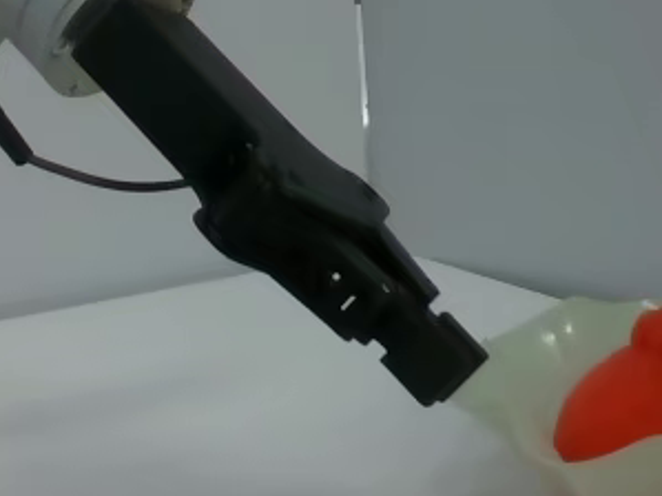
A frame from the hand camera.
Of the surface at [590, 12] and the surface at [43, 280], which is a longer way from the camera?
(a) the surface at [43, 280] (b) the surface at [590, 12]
a
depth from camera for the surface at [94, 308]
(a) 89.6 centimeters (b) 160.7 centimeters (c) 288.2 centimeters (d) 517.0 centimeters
a
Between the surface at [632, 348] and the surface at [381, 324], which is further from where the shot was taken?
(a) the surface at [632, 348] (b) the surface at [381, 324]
a
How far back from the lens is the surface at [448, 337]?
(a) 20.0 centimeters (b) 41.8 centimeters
b
